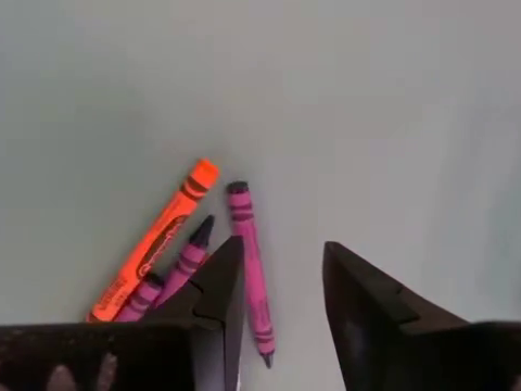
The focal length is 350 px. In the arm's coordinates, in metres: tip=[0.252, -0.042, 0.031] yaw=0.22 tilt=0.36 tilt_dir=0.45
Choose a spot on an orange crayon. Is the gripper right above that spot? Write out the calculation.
Orange crayon: pixel (156, 241)
Where the gripper would land: (247, 221)
Gap right in the picture: about -0.037 m
Gap up in the picture: about -0.003 m
Picture right, in the arm's axes = (cos(yaw), sin(yaw)) = (cos(0.22), sin(0.22)) = (0.976, 0.218)
Picture up, in the arm's axes = (-sin(yaw), cos(yaw)) = (-0.218, 0.976)
Move = gap right * picture right + gap up * picture up = -0.037 * (0.976, 0.218) + (-0.003) * (-0.218, 0.976) = (-0.035, -0.011) m
Target = tip + move = (0.252, -0.042) + (-0.035, -0.011) = (0.217, -0.053) m
Length of the move = sqrt((-0.035)^2 + (-0.011)^2) = 0.037 m
Lined up (within 0.02 m)? 0.037 >= 0.02, so no
